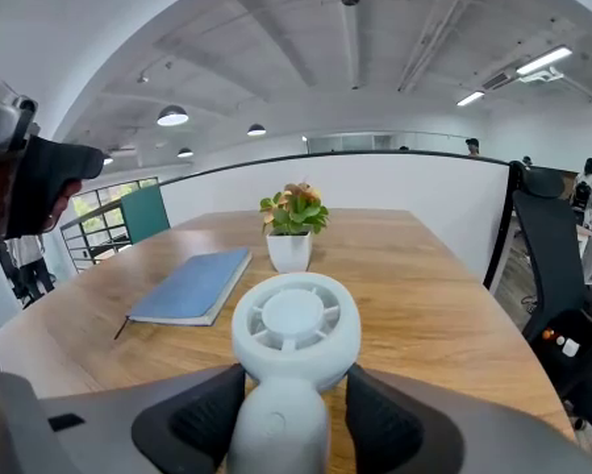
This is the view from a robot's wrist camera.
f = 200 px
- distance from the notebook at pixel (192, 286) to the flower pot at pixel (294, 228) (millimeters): 186
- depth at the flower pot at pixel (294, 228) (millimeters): 301
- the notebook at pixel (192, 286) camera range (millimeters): 291
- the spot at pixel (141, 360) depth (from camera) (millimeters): 163
